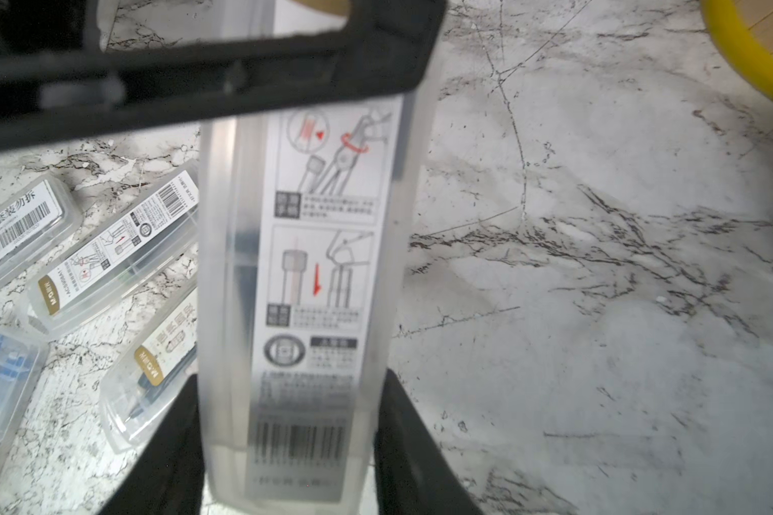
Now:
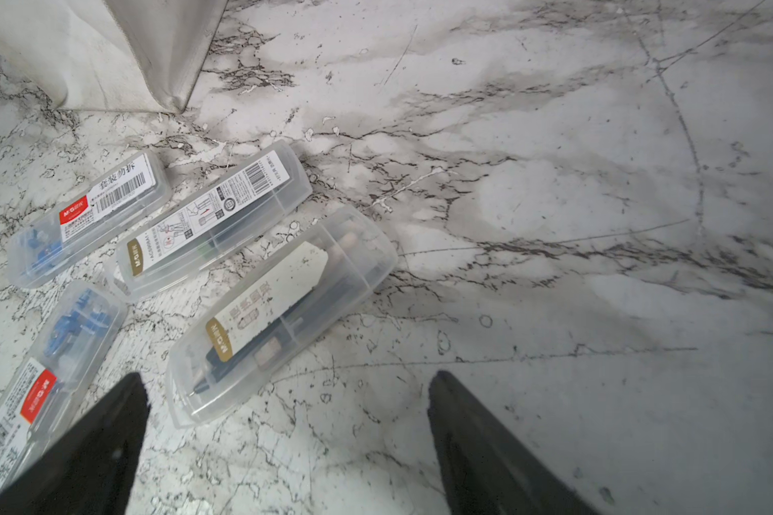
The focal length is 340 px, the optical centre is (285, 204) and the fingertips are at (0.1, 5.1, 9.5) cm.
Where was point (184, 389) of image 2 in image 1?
[120, 416]
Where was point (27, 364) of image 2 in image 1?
out of view
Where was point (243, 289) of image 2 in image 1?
[167, 313]
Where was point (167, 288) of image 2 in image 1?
[90, 320]
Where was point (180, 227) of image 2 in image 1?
[96, 258]
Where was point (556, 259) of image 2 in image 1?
[428, 249]
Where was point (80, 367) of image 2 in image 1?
[3, 416]
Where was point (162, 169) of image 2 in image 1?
[67, 192]
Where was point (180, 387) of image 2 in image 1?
[116, 415]
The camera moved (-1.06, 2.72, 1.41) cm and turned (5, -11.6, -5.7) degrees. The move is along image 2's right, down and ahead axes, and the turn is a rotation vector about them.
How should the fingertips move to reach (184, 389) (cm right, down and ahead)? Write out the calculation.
In image 1: (120, 416)
Lens distortion: small, but non-square pixels can throw off triangulation
Estimated depth ≈ 17.1 cm
Right of the camera ≈ -5.1 cm
Down from the camera ≈ 8.7 cm
Offset = (right, down, depth) − fingertips = (-5.1, 8.7, 17.1) − (0.1, 5.1, 9.5) = (-5.2, 3.6, 7.6) cm
Between the fingers? no
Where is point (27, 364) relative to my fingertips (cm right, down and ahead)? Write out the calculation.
In image 1: out of view, so can't triangulate
Estimated depth ≈ 20.4 cm
Right of the camera ≈ -15.5 cm
Down from the camera ≈ 9.0 cm
Offset = (right, down, depth) − fingertips = (-15.5, 9.0, 20.4) − (0.1, 5.1, 9.5) = (-15.6, 3.9, 10.9) cm
Between the fingers? no
